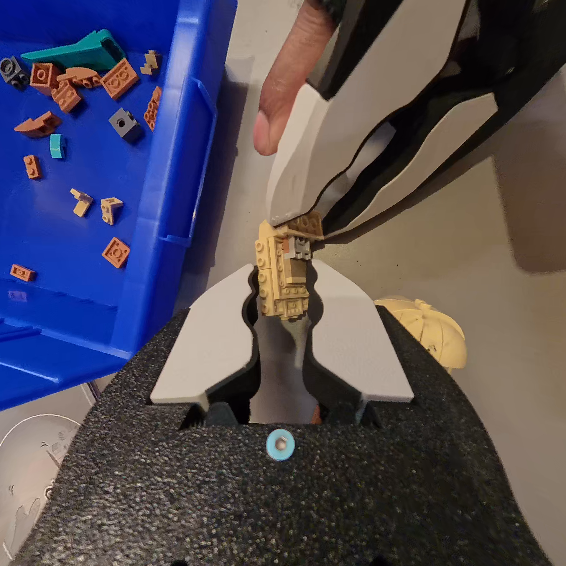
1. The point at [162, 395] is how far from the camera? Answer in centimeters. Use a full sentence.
Seen from the camera, the point at [162, 395] lies at a depth of 6.3 centimeters.
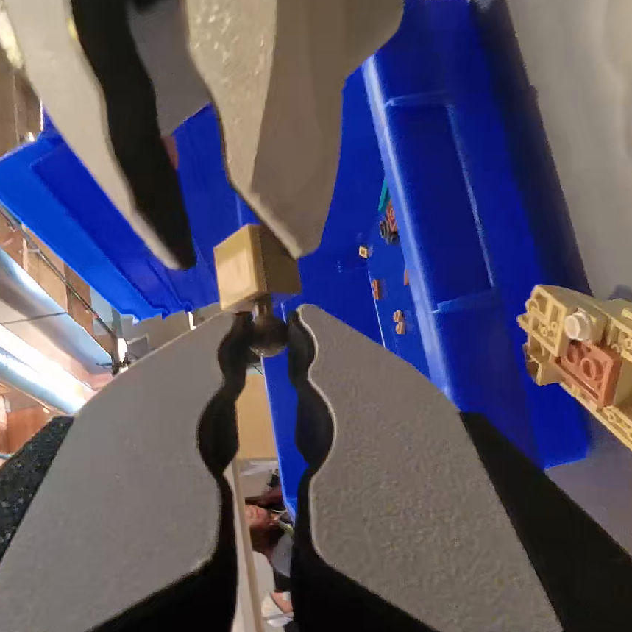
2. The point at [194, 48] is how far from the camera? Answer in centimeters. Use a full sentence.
Seen from the camera, the point at [194, 48] lies at a depth of 11.1 centimeters.
